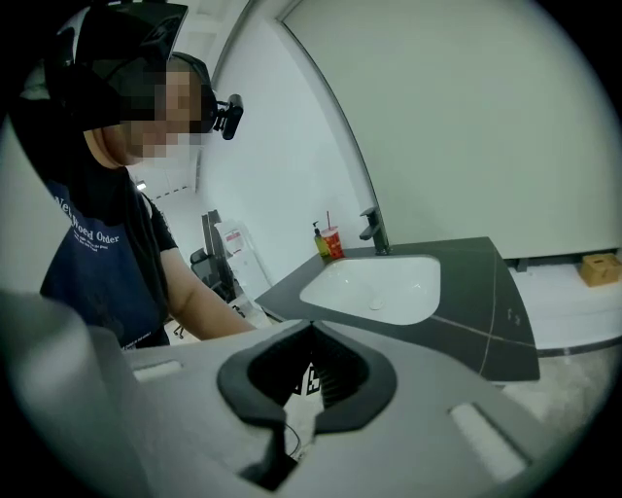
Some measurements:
**Find a faucet and give the pixel. If something is missing from the image, reply null.**
(371, 228)

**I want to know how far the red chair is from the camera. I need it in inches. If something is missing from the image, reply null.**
null

**Point to a red cup, then give the depth in inches. If something is missing from the image, reply null.**
(334, 241), 26.1 inches

**How far back from the lens is the sink at pixel (373, 283) (inches)? If something is missing from the image, reply null.**
19.6 inches.

